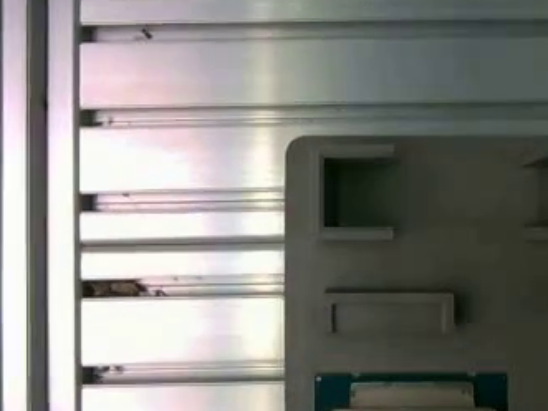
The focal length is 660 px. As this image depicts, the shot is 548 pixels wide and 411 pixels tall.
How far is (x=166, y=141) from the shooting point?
12.48 inches

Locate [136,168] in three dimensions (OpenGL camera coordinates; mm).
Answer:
(-63, 17, -319)

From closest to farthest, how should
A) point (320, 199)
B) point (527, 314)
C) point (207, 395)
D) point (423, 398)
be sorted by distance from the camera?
point (423, 398), point (320, 199), point (527, 314), point (207, 395)

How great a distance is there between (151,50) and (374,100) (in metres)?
0.11

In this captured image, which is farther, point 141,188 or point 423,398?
point 141,188

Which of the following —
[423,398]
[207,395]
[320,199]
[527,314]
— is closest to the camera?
[423,398]

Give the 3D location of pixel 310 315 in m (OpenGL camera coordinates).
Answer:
(0.017, -0.050, -0.299)

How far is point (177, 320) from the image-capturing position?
0.31m

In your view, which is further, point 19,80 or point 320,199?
point 19,80

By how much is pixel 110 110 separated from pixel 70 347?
4.39 inches

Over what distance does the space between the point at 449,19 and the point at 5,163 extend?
218 millimetres

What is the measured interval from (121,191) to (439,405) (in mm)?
207

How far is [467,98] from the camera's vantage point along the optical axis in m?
0.30

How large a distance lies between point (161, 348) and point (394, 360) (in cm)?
10.8

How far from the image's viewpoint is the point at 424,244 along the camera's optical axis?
29.4 centimetres

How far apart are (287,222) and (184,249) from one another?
0.165 ft

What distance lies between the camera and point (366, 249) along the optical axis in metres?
0.30

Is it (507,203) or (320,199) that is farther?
(507,203)

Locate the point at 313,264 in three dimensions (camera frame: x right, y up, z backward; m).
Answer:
(0.019, -0.027, -0.300)

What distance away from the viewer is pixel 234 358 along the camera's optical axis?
0.31 meters

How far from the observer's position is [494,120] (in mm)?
298

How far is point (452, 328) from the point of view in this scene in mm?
279

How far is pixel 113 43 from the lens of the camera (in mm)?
322
